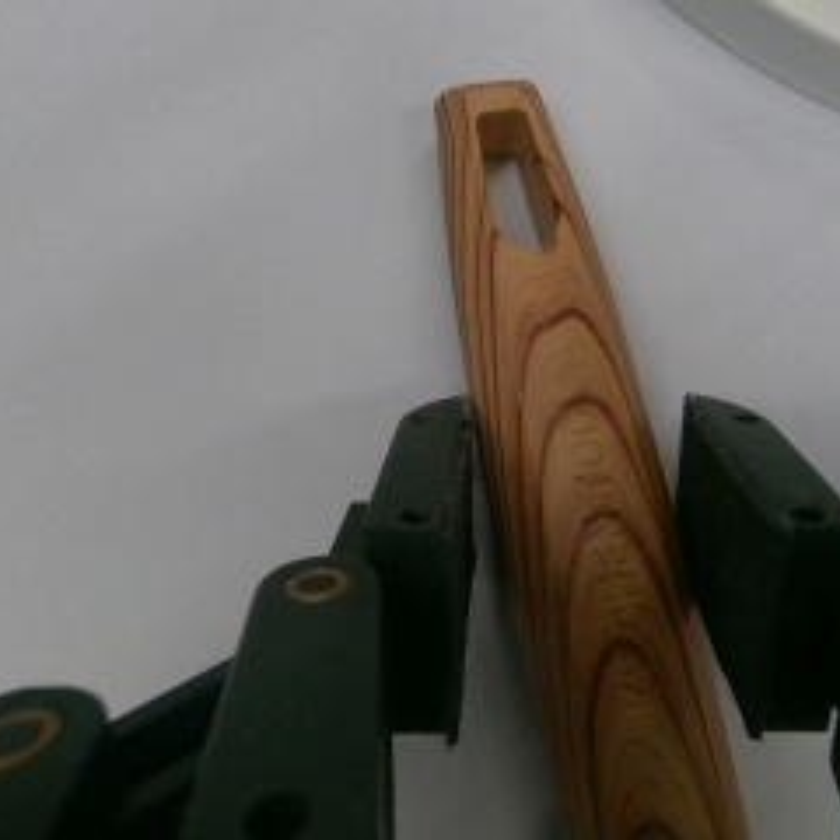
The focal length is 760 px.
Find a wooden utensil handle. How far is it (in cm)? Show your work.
Position in the image: (572, 456)
Edges: (491, 489), (655, 450)
Size in pixels = sqrt((655 - 491)^2 + (489 - 450)^2) = 169 px
True size ≈ 1.9 cm
Depth = focal length * true size / size in pixels = 760 * 1.9 / 169 = 8.5 cm
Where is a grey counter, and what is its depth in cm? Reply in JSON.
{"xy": [22, 264], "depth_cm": 11.5}
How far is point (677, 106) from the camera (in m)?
0.12
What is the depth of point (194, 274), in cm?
11.4
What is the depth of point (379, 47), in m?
0.12
